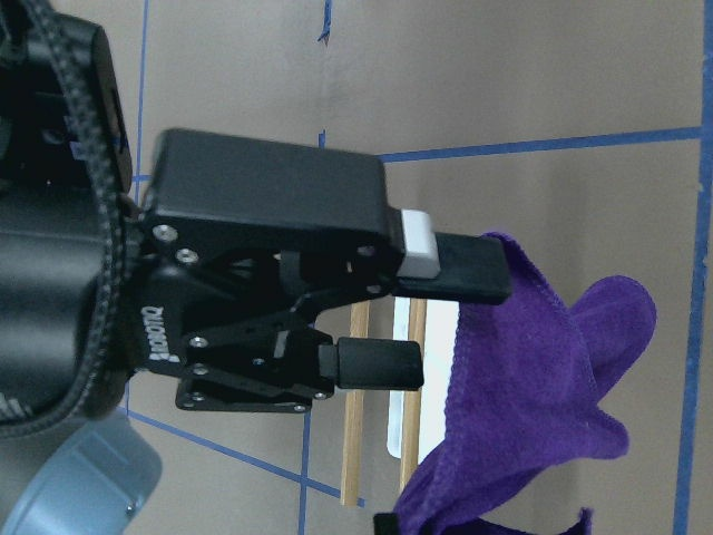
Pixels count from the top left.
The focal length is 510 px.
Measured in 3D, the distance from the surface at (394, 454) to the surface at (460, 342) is 0.411 m.
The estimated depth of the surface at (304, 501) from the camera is 0.651 m.
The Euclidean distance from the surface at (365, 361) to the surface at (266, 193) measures 0.112 m.
